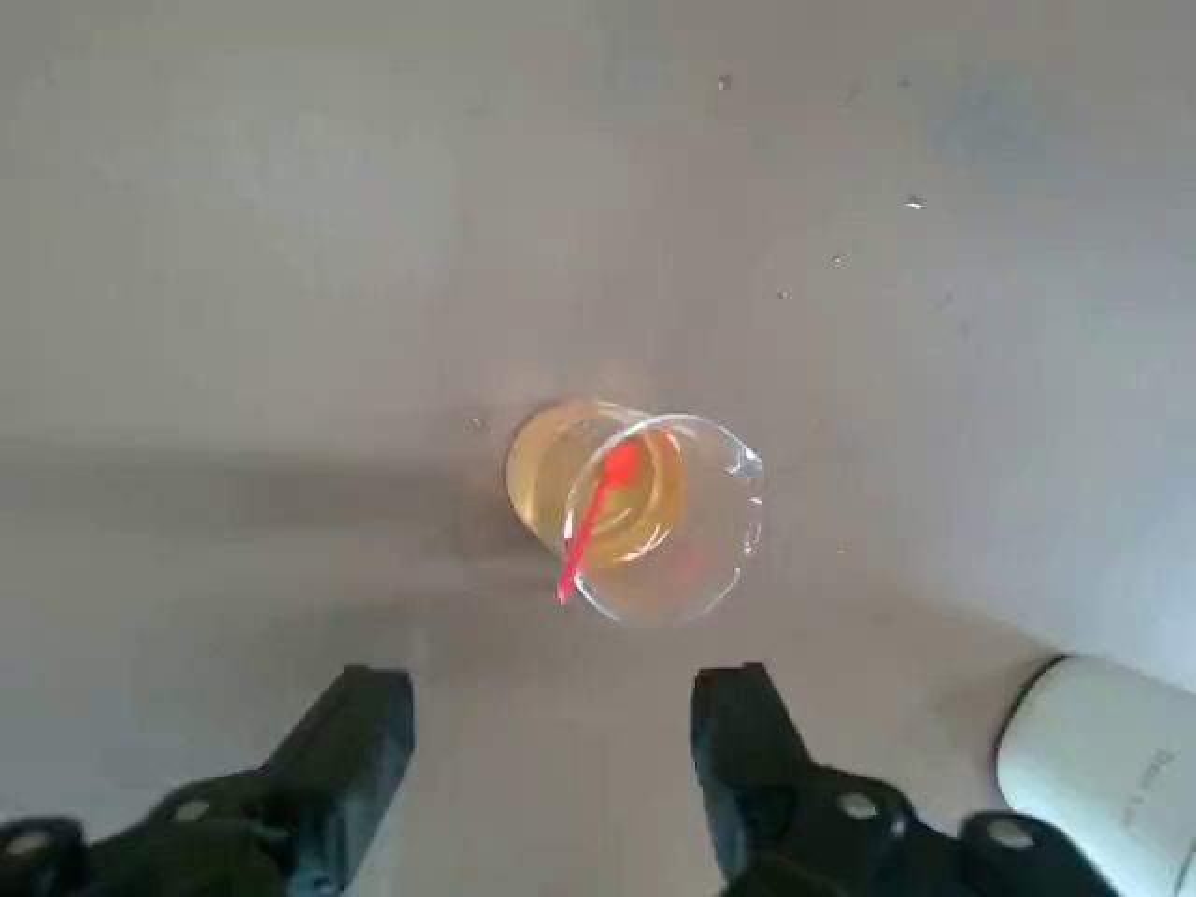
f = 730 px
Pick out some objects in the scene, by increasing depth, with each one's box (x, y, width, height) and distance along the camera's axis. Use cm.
1. clear glass cup: [506, 400, 256, 224]; 30.8 cm
2. red plastic spoon: [557, 441, 82, 164]; 32.5 cm
3. white cylindrical container: [996, 658, 200, 239]; 42.3 cm

